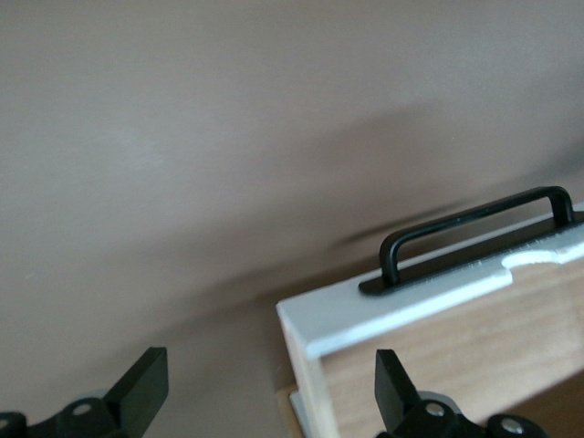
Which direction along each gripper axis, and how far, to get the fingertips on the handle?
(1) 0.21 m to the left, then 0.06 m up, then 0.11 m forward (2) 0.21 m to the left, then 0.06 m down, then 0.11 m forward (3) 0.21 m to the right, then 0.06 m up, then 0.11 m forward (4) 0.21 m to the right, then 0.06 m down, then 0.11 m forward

3

